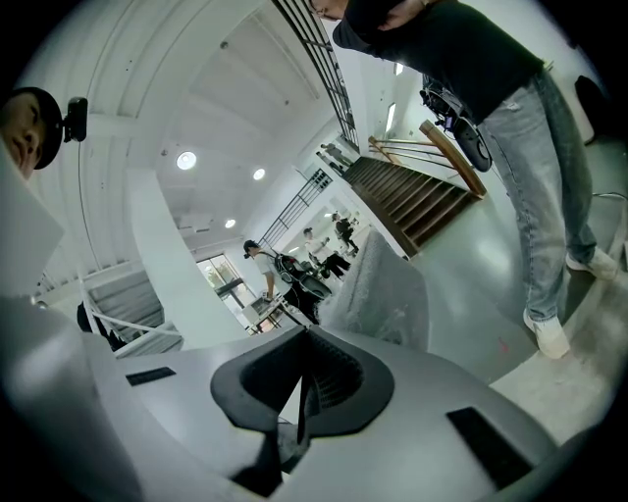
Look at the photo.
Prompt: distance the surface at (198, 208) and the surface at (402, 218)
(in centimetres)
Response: 636.8 centimetres.

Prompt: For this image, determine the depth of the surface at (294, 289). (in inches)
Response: 73.6 inches.

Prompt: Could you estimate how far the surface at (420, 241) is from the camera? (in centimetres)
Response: 188.3 centimetres.

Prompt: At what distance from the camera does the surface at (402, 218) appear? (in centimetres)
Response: 230.7 centimetres.

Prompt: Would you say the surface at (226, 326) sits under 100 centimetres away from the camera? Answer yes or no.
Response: Yes.

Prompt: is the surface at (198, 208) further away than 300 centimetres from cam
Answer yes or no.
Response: Yes.

